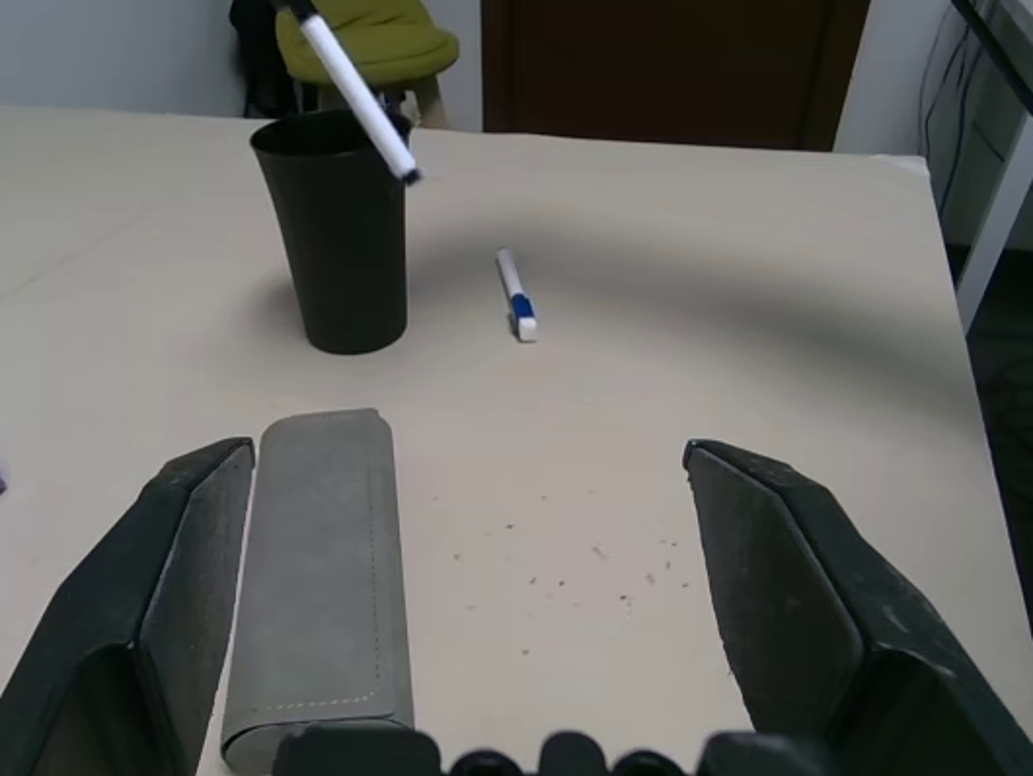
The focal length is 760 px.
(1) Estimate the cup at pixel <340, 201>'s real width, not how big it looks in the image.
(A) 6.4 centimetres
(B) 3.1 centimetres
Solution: A
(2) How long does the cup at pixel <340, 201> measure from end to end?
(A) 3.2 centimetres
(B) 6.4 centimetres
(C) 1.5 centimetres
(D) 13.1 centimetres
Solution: D
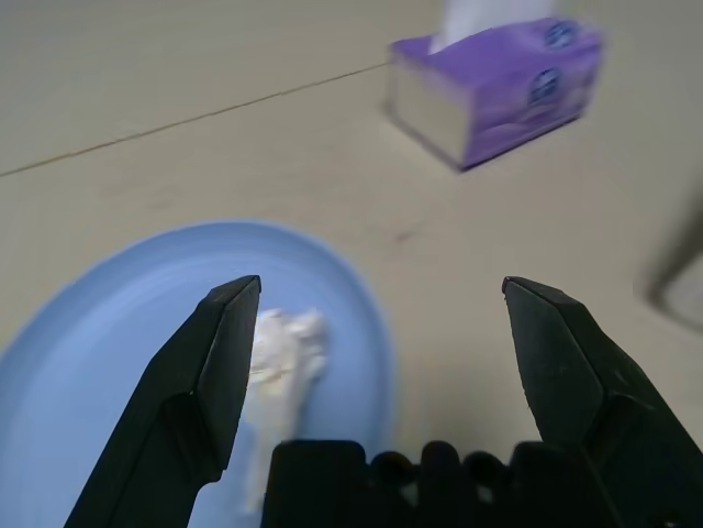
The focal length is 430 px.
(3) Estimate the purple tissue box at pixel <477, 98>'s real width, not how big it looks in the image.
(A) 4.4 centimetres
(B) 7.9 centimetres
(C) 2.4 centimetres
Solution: B
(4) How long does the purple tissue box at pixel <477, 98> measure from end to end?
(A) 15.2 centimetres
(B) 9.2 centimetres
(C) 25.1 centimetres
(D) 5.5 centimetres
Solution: A
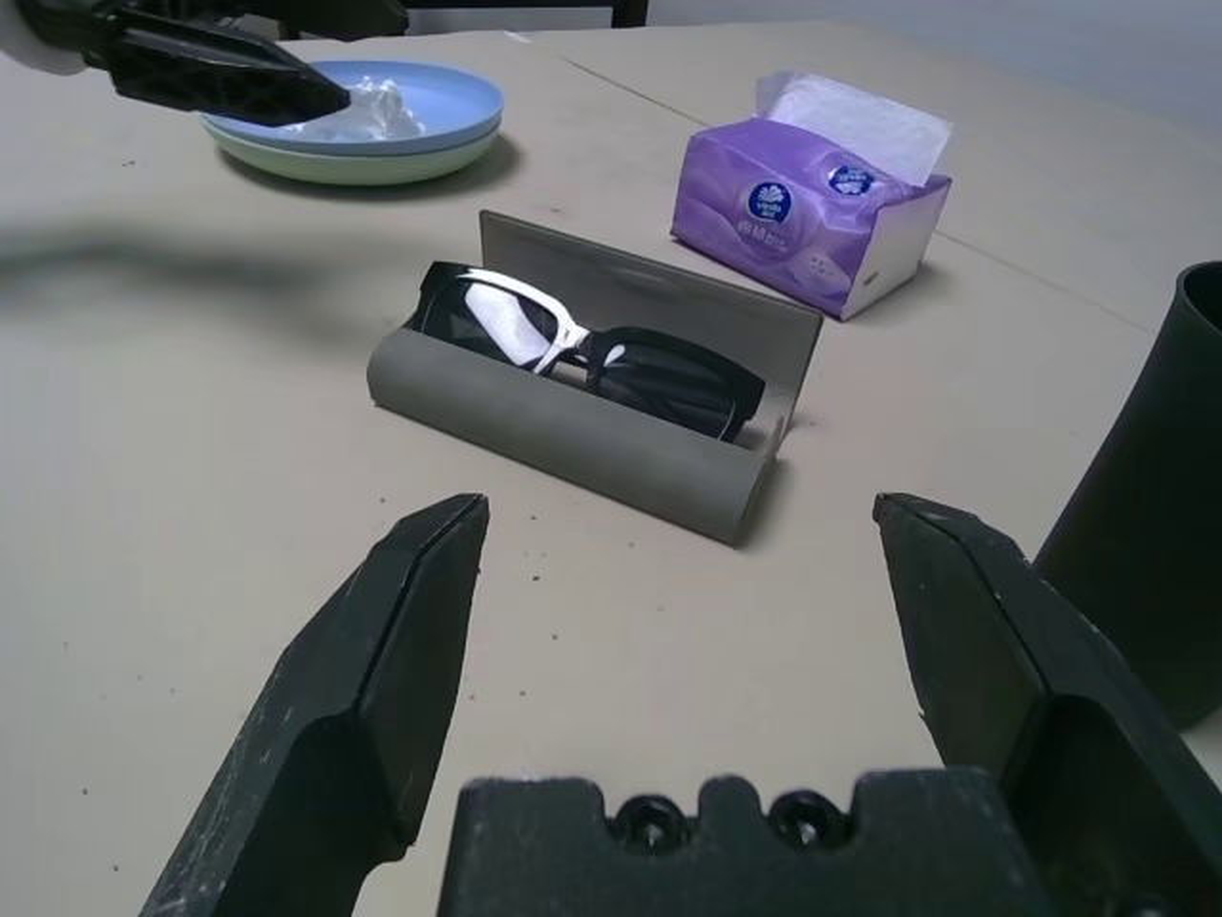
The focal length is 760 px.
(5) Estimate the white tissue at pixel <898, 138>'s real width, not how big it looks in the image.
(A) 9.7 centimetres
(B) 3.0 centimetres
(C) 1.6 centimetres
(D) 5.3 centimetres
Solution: B
